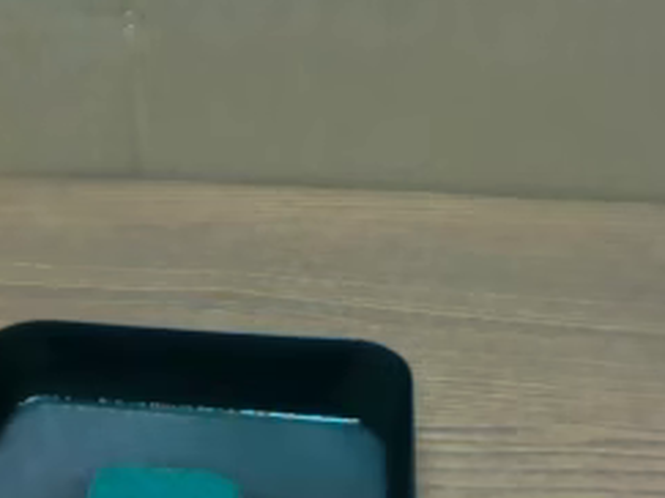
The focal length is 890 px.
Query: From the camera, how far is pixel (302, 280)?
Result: 51.7 centimetres
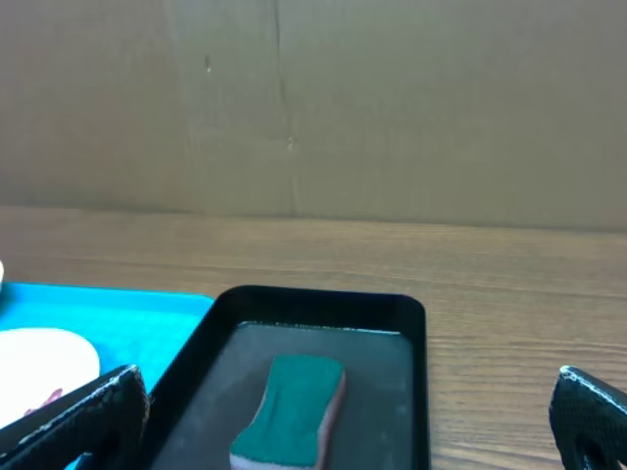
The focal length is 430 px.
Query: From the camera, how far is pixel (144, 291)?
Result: 45.7 centimetres
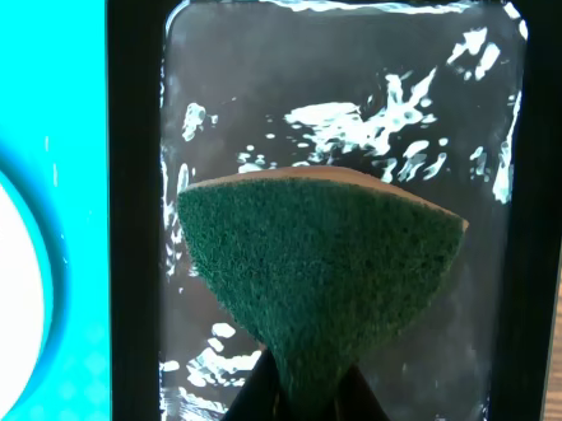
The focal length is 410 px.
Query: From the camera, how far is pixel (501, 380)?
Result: 19.7 centimetres
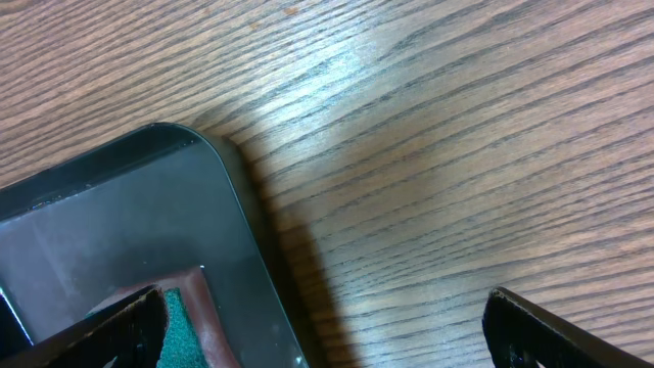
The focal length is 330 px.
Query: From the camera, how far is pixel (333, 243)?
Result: 17.5 centimetres
